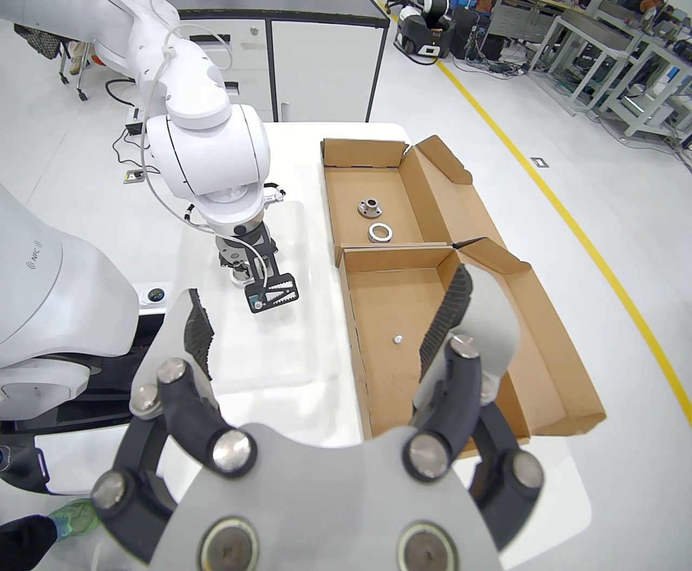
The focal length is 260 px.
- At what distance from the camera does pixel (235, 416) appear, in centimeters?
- ~36.9 cm.
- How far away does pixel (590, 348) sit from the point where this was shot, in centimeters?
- ~125.3 cm.
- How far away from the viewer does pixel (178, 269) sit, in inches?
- ~18.5 in.
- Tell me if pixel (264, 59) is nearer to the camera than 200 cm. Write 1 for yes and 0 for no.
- 1
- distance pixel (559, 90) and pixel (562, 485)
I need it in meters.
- ~4.292 m.
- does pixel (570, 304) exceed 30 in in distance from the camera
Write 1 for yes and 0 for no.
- 1
